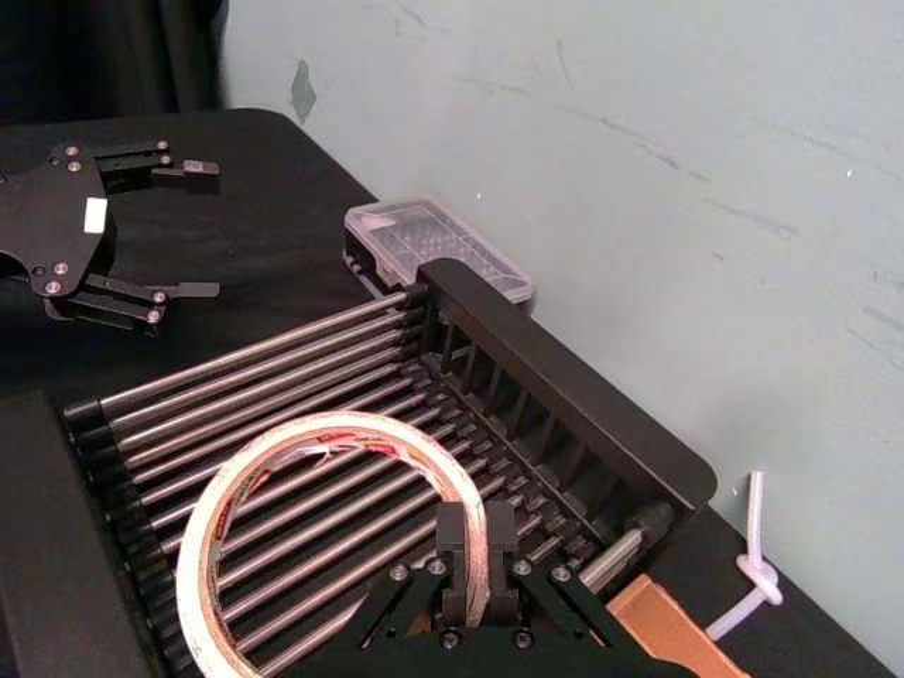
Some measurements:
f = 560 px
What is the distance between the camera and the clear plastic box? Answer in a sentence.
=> In this image, the depth of the clear plastic box is roughly 451 mm.
